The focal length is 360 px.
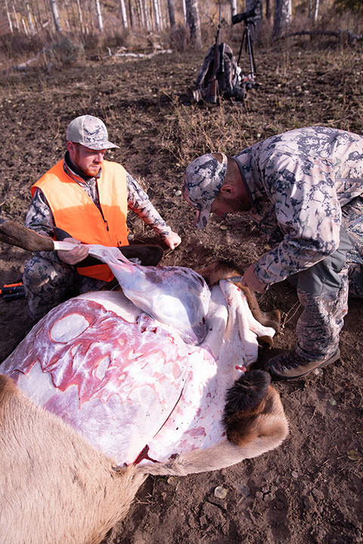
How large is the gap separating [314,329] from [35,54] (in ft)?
66.1

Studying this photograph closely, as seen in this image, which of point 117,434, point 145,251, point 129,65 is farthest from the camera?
point 129,65

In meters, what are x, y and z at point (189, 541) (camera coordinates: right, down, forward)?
(0.05, 1.57, 2.07)

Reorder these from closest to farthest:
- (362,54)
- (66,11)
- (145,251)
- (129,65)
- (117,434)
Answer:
(117,434) < (145,251) < (362,54) < (129,65) < (66,11)

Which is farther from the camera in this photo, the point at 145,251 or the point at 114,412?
the point at 145,251

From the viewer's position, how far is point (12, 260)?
4336mm

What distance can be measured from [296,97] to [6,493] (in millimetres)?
7085

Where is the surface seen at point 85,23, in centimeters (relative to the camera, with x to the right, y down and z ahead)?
(-643, -1657, 2372)

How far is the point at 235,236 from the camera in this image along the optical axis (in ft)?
13.3

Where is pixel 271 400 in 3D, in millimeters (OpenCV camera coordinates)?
(628, 891, 2473)

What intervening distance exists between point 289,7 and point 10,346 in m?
14.9

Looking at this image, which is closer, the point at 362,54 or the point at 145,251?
the point at 145,251

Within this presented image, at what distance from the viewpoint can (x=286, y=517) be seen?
2.08 m

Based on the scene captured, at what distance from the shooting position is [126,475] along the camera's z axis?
209cm

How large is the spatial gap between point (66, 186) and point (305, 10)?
27652 millimetres

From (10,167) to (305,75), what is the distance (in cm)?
621

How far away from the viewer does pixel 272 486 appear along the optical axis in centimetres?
223

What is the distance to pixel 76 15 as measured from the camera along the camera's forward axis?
28672 mm

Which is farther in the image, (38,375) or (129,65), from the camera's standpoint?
(129,65)

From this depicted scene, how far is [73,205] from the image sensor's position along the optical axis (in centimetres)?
323

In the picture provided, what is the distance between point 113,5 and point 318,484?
43889mm

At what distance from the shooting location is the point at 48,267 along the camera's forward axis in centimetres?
325

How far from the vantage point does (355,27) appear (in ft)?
39.6
